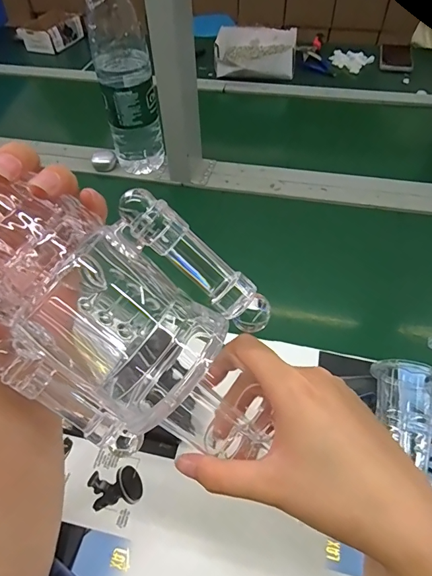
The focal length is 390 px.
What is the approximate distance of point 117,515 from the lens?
37.6cm

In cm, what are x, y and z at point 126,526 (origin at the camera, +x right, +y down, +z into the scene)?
(-8.4, 22.5, 37.0)

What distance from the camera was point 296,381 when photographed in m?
0.20

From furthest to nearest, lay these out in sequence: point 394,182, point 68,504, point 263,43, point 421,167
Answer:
point 263,43 > point 421,167 > point 394,182 > point 68,504

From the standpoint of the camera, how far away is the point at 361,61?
1013 mm

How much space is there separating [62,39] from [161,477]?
121.6 cm

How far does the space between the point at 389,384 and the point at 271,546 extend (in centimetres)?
20.0

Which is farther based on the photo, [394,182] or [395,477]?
[394,182]

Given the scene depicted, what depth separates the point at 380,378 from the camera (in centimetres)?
42.8

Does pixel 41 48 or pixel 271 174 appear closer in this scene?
pixel 271 174

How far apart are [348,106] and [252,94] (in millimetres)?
235

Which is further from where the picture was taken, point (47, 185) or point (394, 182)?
point (394, 182)

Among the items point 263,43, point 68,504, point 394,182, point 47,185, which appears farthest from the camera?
point 263,43

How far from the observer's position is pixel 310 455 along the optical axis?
7.46 inches

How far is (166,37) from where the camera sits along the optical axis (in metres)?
0.54

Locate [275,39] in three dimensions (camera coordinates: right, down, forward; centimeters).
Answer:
(15.8, -66.6, 105.1)

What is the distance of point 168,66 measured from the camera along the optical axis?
1.882 ft

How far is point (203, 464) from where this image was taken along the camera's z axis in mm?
209

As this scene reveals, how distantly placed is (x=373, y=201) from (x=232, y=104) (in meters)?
0.50

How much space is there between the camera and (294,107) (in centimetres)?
98.1

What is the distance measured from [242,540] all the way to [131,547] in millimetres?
102

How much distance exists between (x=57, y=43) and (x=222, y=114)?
541 mm

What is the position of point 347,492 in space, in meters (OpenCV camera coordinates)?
(0.060, 0.093, 0.179)
